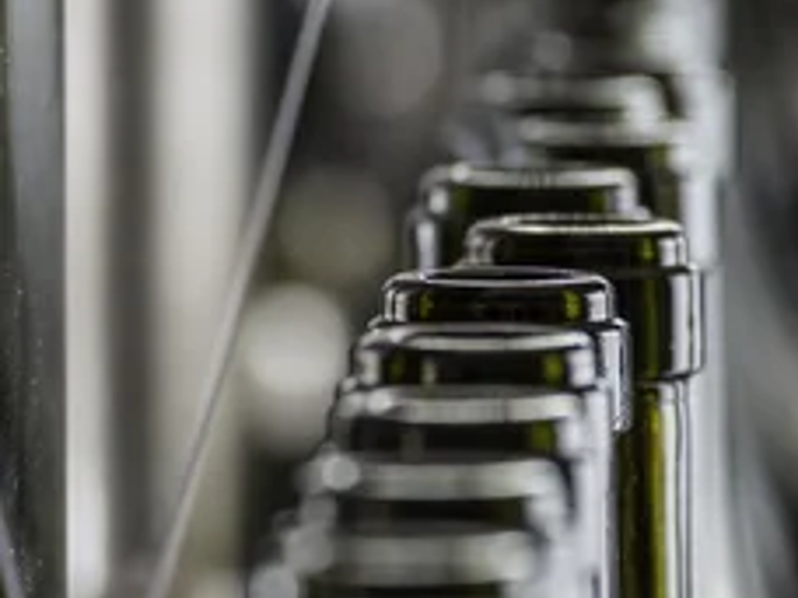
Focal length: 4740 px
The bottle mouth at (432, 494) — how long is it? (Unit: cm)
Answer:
2.6 cm
